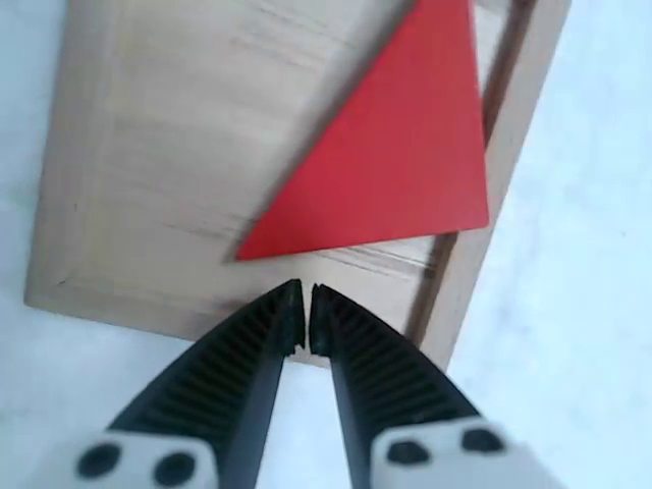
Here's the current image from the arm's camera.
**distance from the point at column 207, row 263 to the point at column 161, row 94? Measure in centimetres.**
Around 4.8 centimetres

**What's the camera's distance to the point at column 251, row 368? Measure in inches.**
Around 3.8 inches

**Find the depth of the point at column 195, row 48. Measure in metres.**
Around 0.125 metres

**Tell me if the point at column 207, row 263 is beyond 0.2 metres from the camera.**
No

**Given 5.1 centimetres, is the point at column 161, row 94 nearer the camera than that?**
No

